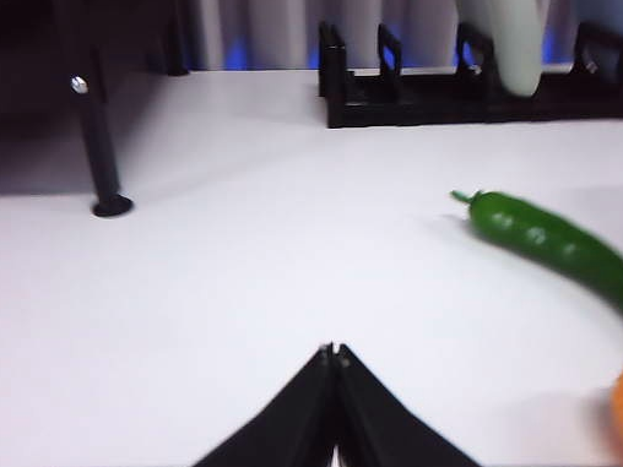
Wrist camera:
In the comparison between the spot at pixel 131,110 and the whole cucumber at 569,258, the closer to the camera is the whole cucumber at 569,258.
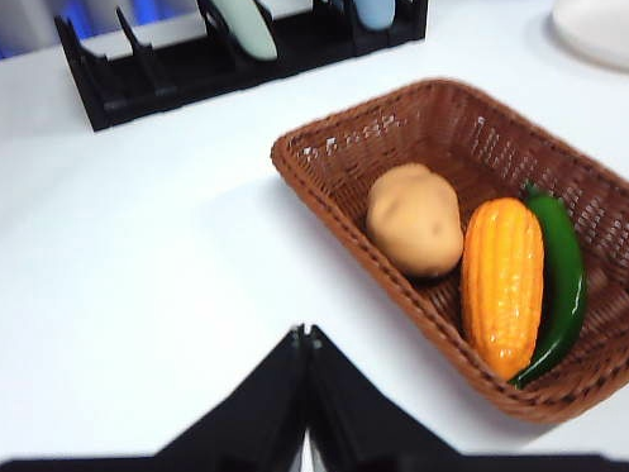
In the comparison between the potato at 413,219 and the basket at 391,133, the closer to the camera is the potato.
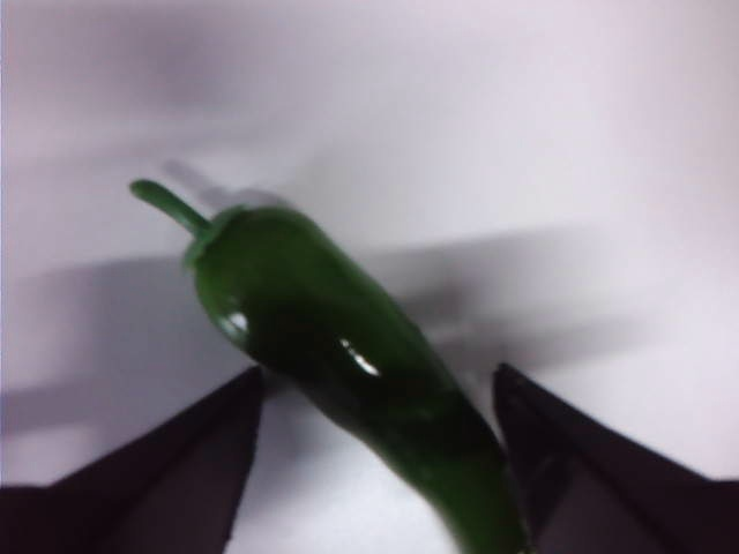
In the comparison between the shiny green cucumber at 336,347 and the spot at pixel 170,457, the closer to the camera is the spot at pixel 170,457.
